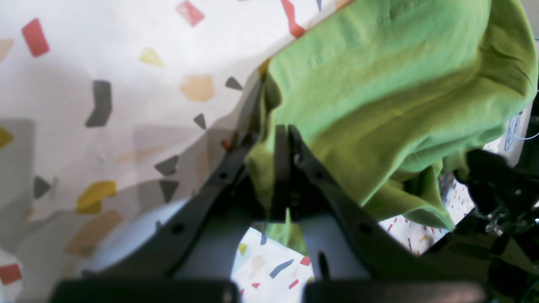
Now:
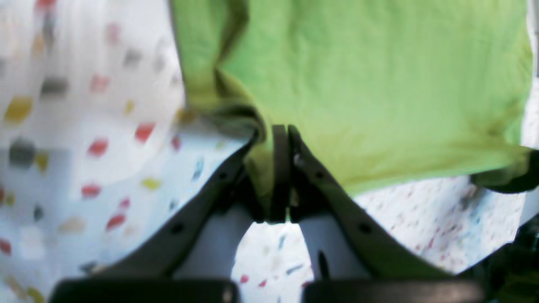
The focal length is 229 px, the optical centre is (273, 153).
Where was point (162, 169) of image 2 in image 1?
[37, 65]
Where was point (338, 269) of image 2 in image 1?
on the gripper
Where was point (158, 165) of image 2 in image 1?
[22, 50]
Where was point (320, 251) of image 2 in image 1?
on the gripper
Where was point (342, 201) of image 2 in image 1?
on the gripper
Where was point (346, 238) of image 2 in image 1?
on the gripper
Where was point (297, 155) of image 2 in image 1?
on the gripper
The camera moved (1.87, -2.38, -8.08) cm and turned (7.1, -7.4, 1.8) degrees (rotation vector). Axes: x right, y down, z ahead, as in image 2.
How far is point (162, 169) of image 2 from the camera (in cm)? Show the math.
Same point in image 1: (37, 65)
Lens distortion: too large to triangulate
Estimated depth: about 14.9 cm
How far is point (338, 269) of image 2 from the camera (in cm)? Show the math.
Same point in image 1: it moves with the camera, so can't triangulate
Estimated depth: about 6.8 cm
